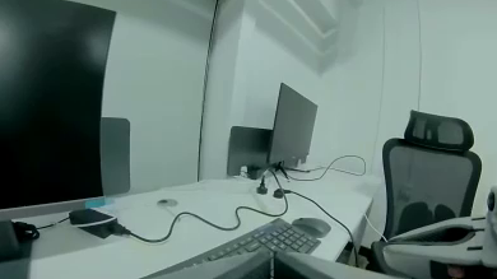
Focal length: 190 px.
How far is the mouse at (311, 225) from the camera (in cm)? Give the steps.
Real span ~ 9.2 cm
Edges: (296, 220), (328, 232)
Apparent span = sqrt((328 - 296)**2 + (232 - 220)**2) = 34 px
Distance from the camera = focal length * real span / apparent span = 190 * 9.2 / 34 = 51.4 cm
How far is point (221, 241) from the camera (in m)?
0.411
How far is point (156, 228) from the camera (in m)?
0.412
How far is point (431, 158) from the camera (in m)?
0.710
